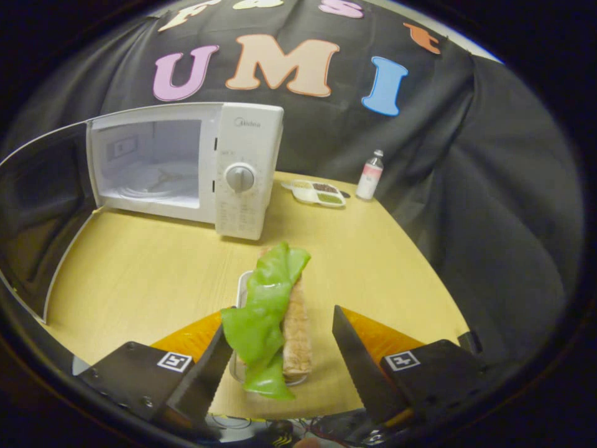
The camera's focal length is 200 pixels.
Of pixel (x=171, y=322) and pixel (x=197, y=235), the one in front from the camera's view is pixel (x=171, y=322).
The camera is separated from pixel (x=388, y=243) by 48.5 cm.
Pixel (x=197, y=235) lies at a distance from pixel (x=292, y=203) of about 28.1 cm.
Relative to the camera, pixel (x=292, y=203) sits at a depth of 55.3 cm.
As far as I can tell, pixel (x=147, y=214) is 36.7 cm from the camera.
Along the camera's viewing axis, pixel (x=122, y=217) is 33.0 cm out.
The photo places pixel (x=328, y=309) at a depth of 27.7 cm.
